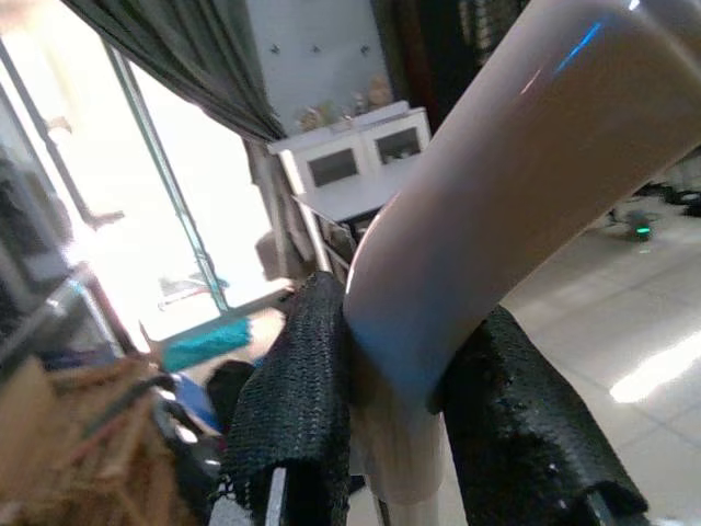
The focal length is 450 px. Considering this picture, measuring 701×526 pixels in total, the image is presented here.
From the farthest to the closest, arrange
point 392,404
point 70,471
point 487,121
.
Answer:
point 70,471
point 392,404
point 487,121

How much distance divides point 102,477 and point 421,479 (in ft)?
3.322

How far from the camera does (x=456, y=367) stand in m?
0.071

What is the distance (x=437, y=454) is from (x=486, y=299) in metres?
0.052

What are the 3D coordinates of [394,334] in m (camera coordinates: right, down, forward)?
(0.007, 0.012, 0.071)

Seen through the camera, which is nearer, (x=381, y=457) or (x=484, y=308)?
(x=484, y=308)

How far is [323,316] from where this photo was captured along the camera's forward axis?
0.070m

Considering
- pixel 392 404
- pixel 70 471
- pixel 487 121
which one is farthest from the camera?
pixel 70 471

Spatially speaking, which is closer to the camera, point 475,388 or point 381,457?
point 475,388

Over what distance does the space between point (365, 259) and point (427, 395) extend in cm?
2.6

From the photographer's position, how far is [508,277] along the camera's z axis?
6.4 centimetres

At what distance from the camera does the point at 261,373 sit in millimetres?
64

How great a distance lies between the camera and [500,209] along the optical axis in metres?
0.060

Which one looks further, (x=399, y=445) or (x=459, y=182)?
(x=399, y=445)

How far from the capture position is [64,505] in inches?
34.38

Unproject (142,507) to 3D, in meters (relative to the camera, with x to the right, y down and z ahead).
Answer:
(-0.467, 0.560, 0.992)

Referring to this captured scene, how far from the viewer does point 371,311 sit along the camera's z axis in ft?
0.234

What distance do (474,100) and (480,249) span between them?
0.069 ft

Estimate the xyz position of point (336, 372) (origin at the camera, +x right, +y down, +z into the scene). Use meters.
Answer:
(-0.002, 0.016, 0.063)

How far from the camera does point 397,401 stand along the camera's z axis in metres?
0.079

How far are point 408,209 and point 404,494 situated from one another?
77 millimetres

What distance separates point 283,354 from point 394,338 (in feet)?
0.059

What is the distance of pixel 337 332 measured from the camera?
70 millimetres
